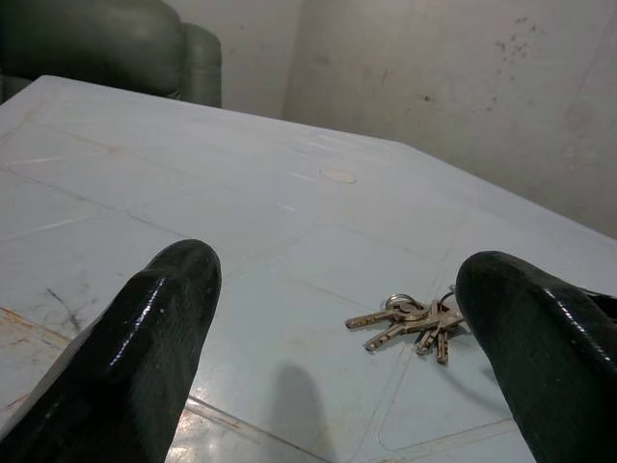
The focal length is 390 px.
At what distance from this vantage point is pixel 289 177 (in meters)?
0.468

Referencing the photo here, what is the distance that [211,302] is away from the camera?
0.095 metres

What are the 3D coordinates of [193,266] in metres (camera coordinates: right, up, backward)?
(-0.027, -0.008, -0.087)

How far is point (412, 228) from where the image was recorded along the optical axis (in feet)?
1.326

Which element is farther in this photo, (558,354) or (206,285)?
(206,285)

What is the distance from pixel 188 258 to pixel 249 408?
3.72 inches

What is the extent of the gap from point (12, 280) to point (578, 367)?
0.749ft

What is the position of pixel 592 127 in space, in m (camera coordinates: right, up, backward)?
(0.567, 0.205, -0.789)

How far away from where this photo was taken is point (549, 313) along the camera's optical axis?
6.9 centimetres

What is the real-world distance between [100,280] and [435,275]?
9.25 inches

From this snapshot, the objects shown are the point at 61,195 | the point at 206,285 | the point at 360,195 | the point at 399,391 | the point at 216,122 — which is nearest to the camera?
the point at 206,285

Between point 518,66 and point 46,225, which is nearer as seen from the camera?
point 46,225

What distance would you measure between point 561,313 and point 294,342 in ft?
0.484

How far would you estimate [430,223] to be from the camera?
17.17 inches

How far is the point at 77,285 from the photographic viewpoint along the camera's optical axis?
197 millimetres

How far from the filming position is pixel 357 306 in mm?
242

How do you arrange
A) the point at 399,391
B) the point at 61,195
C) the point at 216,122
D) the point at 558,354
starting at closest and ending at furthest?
the point at 558,354 → the point at 399,391 → the point at 61,195 → the point at 216,122

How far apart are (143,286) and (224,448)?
9.5 cm

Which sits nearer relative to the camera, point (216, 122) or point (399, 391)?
point (399, 391)

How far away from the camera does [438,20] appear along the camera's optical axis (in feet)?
3.281

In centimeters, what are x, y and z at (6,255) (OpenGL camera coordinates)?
(-16.3, -1.4, -20.5)

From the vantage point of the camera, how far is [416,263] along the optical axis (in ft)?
1.061

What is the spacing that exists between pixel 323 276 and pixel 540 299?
7.80 inches
